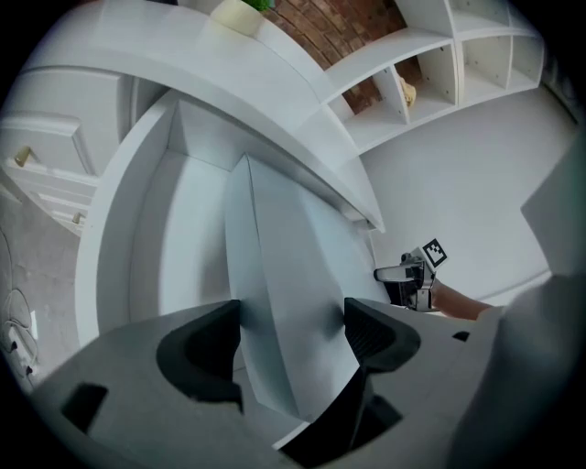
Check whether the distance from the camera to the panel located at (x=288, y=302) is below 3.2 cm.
no

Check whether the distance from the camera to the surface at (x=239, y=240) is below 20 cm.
yes

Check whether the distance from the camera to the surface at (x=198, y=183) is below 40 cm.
yes

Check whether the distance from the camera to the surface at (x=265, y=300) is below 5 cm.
no

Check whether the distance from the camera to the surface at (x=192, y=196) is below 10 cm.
no

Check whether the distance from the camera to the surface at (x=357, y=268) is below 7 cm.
no

